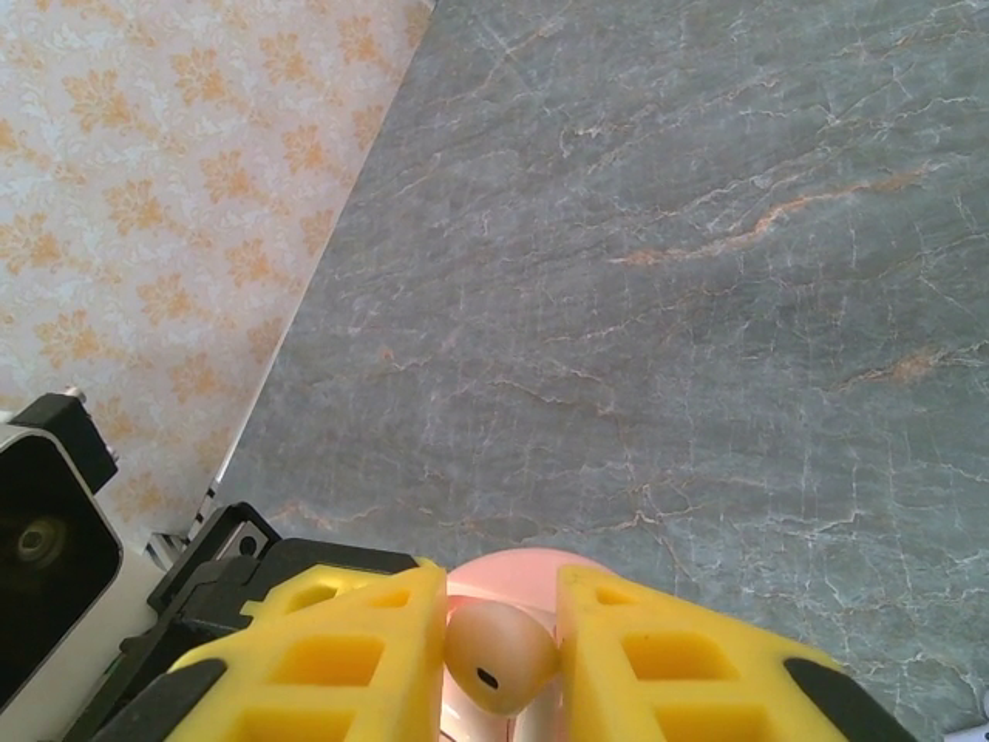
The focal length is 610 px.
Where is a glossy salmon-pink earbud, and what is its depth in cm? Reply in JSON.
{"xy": [499, 653], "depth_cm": 8.3}
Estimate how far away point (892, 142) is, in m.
0.315
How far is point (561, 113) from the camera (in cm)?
48.3
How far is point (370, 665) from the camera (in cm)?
7.0
